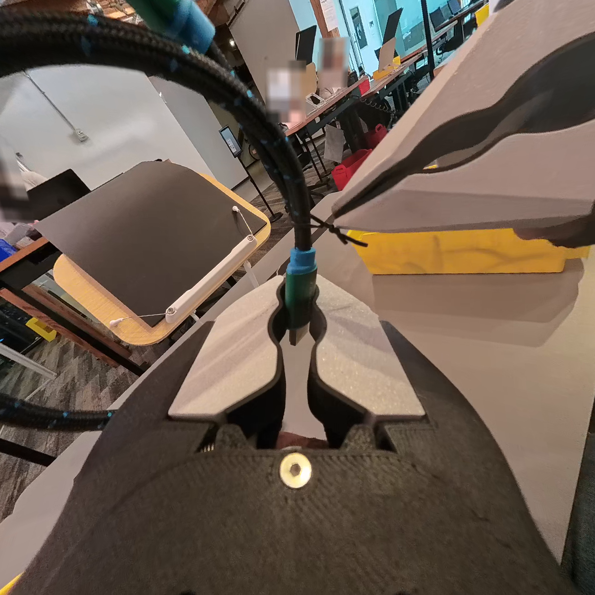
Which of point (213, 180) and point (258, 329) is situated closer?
point (258, 329)

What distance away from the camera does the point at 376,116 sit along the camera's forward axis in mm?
3175

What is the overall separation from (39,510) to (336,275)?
29.66 inches

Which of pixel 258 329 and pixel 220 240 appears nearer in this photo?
pixel 258 329

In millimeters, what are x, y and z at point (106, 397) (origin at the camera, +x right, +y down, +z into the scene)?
(-1664, 866, 2171)

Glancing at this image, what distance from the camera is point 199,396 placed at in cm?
6.7

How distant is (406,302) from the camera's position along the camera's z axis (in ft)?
1.35

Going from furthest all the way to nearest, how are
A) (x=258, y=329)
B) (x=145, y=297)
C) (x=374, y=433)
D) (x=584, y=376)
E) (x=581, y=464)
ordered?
(x=145, y=297), (x=584, y=376), (x=581, y=464), (x=258, y=329), (x=374, y=433)

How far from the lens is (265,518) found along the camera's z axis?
0.04 metres

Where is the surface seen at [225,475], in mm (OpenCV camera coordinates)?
(-14, 34, 48)

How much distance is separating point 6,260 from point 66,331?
1297mm

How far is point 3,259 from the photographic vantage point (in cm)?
120.8

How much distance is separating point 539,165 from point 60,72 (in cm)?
529.2

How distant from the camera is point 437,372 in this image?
73 millimetres

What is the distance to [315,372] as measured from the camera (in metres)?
0.07

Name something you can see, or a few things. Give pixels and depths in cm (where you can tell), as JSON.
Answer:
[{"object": "yellow bin", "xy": [451, 254], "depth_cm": 37.3}, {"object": "thin black tie", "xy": [325, 225]}, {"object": "hdmi cable", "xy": [251, 109]}]

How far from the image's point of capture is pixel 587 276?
0.30 m

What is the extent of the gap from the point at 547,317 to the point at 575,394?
94mm
